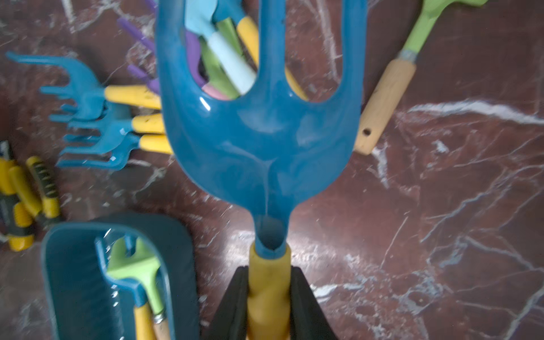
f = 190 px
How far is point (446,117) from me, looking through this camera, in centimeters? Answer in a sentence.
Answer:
The camera sees point (446,117) at a depth of 18.2 centimeters.
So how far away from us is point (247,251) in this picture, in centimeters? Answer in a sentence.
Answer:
Point (247,251) appears at a camera distance of 24.0 centimeters.
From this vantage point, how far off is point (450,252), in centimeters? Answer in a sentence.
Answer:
The z-distance from the camera to point (450,252) is 19.6 centimeters.
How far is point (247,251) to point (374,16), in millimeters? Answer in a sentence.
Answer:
The direct distance between point (247,251) and point (374,16) works out to 272 millimeters.
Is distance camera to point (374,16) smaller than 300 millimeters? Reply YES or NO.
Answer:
YES
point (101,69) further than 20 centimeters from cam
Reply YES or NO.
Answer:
YES
